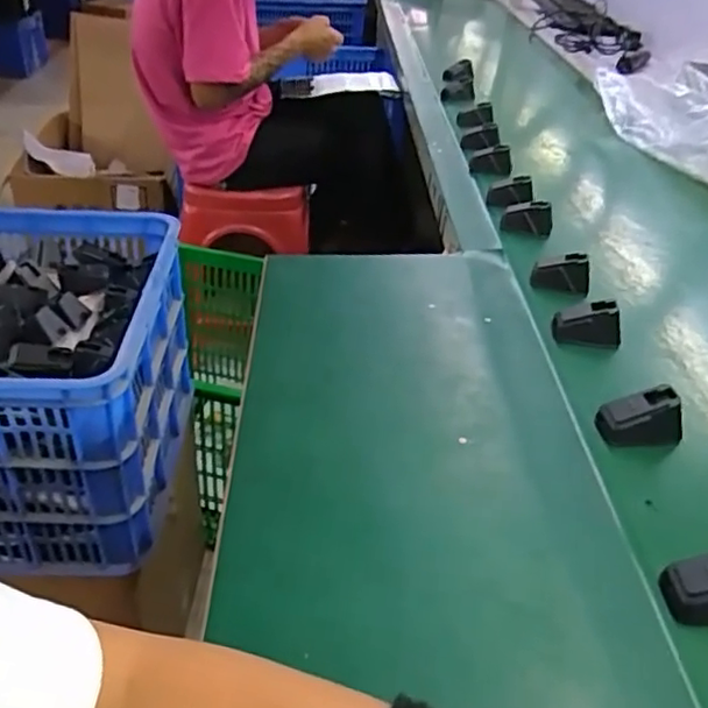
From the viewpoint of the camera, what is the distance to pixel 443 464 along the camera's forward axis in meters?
0.568

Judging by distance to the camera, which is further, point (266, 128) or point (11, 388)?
point (266, 128)

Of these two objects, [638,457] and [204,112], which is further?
[204,112]

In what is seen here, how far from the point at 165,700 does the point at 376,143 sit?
1639 millimetres

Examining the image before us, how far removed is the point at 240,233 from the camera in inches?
69.64

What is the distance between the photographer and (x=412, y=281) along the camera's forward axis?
0.832m

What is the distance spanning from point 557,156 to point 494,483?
90.2 centimetres

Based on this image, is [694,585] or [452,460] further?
[452,460]

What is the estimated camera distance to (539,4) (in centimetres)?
246.9

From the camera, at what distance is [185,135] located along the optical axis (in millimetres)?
1643

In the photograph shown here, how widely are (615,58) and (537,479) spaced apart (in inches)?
66.28

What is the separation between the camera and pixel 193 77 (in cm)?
148.0

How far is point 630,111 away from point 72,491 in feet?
3.948

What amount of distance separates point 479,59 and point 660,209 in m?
1.036

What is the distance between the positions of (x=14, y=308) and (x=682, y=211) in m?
1.042

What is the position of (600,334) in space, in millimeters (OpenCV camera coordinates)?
(255, -20, 729)

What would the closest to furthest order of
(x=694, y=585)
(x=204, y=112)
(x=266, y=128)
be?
(x=694, y=585) < (x=204, y=112) < (x=266, y=128)

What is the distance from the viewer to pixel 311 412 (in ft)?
2.063

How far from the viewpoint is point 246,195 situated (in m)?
1.719

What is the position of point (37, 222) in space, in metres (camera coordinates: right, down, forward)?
(-0.457, -0.189, 1.016)

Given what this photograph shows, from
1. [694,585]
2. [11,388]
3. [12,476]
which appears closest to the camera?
[694,585]

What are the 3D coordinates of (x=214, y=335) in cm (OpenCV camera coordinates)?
(-36.2, -4.7, 182.8)

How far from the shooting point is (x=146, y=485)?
0.858 meters
